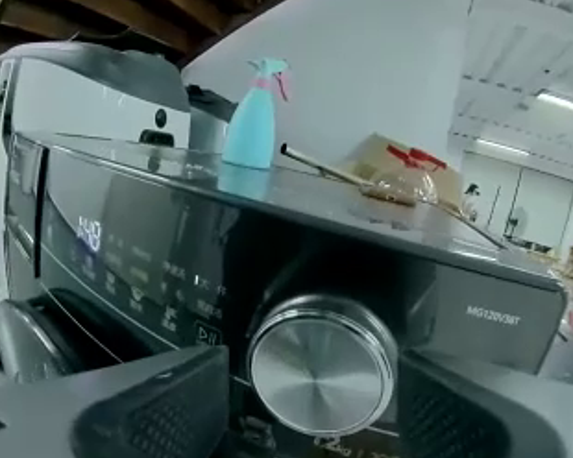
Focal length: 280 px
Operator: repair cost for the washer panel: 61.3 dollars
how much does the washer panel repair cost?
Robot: the washer panel repair costs 61.3 dollars.
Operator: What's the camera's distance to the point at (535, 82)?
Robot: Along the camera's viewing axis, the point at (535, 82) is 2.443 meters out.
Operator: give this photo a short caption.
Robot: gripper at a washing machine knob
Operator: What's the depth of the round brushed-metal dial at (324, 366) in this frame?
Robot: The estimated depth of the round brushed-metal dial at (324, 366) from the camera is 0.098 meters.
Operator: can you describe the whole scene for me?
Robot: a gripper is reaching toward the round metal knob on a dark appliance with a lit display and chinese labels. on top of it are a light blue spray bottle, a stick and a clear plastic item with a red part. behind it there's a white surface, and a bright room with ceiling lights is off to the right.
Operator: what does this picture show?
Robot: a close-up of the front of a dark washing machine with a silver knob between two gripper fingers, and a spray bottle and other items on top.
